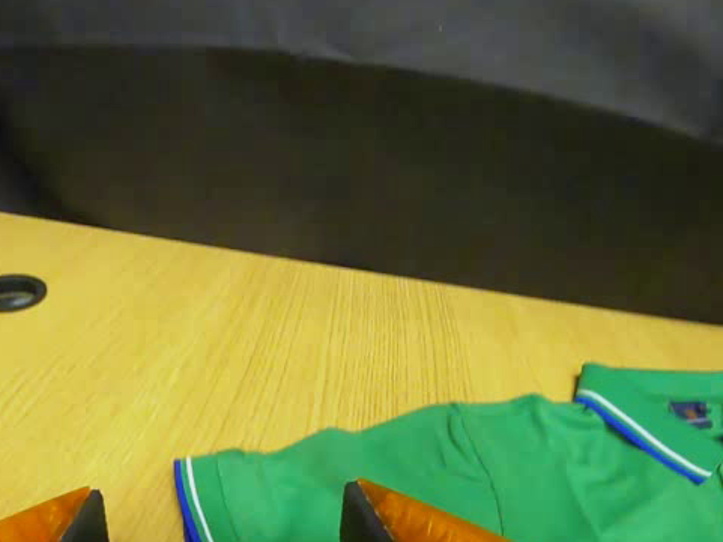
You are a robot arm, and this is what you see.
Q1. Quick one: the spot at [517, 496] or the spot at [418, 512], which is farther out from the camera?
A1. spot at [517, 496]

Q2. Relative to the camera, is the spot at [516, 367] farther off than the spot at [271, 188]? Reply YES or NO.
A2. NO

Q3. What's the depth of the spot at [284, 123] in this frame? (Unit: centimeters)
A3. 32.6

Q4. How far do you reckon the spot at [516, 367] is from the spot at [418, 512]? (Unit: centimeters)
A4. 19.0

